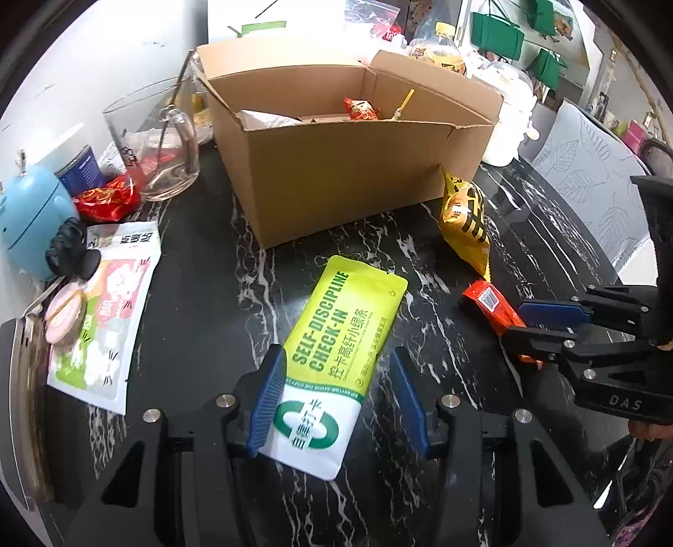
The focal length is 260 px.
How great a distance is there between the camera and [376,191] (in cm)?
17.9

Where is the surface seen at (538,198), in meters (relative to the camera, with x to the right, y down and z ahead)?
(0.306, -0.129, 0.283)

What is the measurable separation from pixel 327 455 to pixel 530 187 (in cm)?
43.7

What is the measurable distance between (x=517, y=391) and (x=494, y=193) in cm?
23.8

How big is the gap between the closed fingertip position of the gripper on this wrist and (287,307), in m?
0.041

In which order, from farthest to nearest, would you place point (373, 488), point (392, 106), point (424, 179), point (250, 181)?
point (392, 106) → point (424, 179) → point (250, 181) → point (373, 488)

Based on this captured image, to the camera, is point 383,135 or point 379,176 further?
point 379,176

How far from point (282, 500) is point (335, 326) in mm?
98

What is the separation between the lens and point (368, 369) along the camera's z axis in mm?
128

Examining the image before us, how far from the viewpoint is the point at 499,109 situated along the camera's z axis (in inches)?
6.82

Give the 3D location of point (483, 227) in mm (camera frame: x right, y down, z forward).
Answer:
(107, -42, 160)

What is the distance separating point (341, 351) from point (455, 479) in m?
0.091

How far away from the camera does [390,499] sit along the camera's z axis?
94 mm

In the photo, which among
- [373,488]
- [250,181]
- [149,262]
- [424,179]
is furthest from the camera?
[424,179]

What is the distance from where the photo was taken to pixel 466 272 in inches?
7.12

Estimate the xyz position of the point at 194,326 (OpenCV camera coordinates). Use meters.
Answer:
(-0.085, 0.025, 0.138)

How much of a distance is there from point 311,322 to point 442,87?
29.1cm

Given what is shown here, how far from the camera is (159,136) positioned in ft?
0.484

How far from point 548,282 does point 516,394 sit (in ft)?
0.421

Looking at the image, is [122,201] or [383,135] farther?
[122,201]

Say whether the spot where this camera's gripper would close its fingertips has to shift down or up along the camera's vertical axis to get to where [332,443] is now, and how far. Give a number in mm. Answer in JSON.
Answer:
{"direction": "down", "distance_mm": 41}

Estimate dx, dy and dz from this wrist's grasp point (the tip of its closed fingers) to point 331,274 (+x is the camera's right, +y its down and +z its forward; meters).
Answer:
(-0.002, -0.041, 0.028)

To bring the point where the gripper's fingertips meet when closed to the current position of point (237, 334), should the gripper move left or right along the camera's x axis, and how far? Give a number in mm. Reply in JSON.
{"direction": "left", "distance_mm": 56}

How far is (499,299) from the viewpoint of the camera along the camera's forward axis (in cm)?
15.4

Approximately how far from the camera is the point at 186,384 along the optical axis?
118 mm

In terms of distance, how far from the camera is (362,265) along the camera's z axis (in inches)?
6.51

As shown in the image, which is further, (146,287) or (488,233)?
(488,233)
